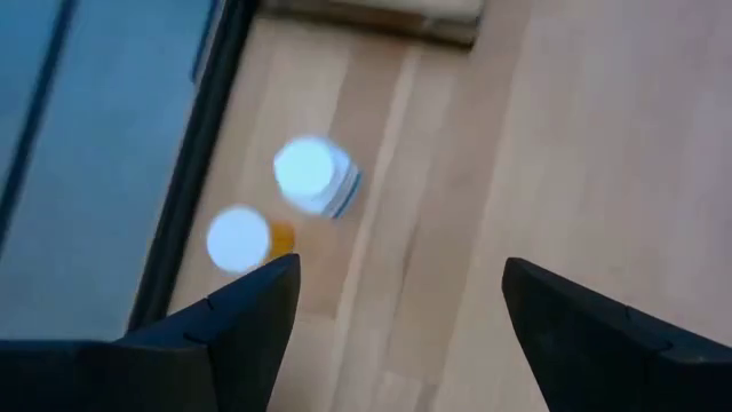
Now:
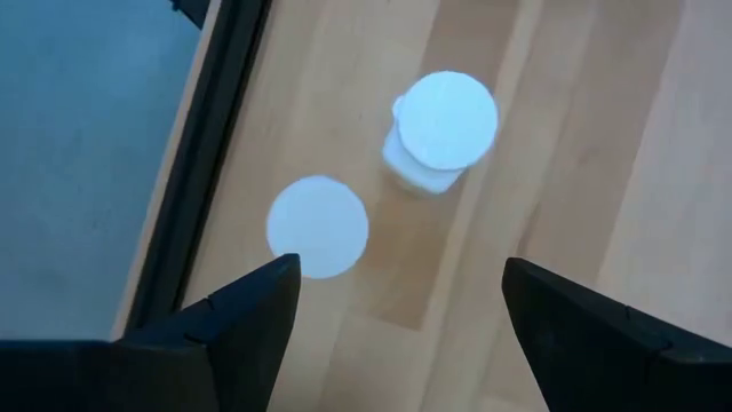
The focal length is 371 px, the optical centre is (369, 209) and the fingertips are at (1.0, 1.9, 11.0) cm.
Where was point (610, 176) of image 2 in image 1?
[472, 195]
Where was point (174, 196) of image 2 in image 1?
[163, 227]
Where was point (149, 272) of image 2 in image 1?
[142, 292]
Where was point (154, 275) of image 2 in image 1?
[147, 291]
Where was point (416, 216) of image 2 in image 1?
[328, 235]
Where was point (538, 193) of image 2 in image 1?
[418, 212]
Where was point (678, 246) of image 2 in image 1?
[530, 244]
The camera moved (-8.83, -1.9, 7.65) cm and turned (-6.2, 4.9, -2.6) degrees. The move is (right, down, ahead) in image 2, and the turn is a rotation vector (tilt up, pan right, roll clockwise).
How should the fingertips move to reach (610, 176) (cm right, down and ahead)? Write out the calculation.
In image 1: (472, 195)
Lens distortion: small
Corrected for the turn = (472, 195) rotated by (6.2, -4.9, 2.6) degrees = (441, 159)
Shift in x = 441 - 610 = -169 px
Pixels from centre = 441 - 369 = 72 px
Depth = (focal length * move right - pixels from centre * move ahead) / shift = (371 * (-8.83) - 72 * 7.65) / (-169) = (-3275.93 - 550.8) / (-169) = -3826.73 / (-169) = 22.6 cm
Right of the camera ≈ 14.8 cm
Down from the camera ≈ -2.0 cm
From the fingertips = (right, down, depth) - fingertips = (14.8, -2.0, 22.6) - (1.0, 1.9, 11.0) = (13.8, -3.9, 11.6) cm
Between the fingers? no
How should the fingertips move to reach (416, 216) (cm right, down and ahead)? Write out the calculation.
In image 1: (328, 235)
Lens distortion: small
Corrected for the turn = (328, 235) rotated by (6.2, -4.9, 2.6) degrees = (295, 192)
Shift in x = 295 - 416 = -121 px
Pixels from centre = 295 - 369 = -74 px
Depth = (focal length * move right - pixels from centre * move ahead) / shift = (371 * (-8.83) - (-74) * 7.65) / (-121) = (-3275.93 - (-566.1)) / (-121) = -2709.83 / (-121) = 22.4 cm
Right of the camera = (x - centre x) * depth / focal length = (416 - 369) * 22.4 / 371 = 2.8 cm
Down from the camera = (y - centre y) * depth / focal length = (216 - 209) * 22.4 / 371 = 0.4 cm
From the fingertips = (right, down, depth) - fingertips = (2.8, 0.4, 22.4) - (1.0, 1.9, 11.0) = (1.8, -1.5, 11.4) cm
Between the fingers? no
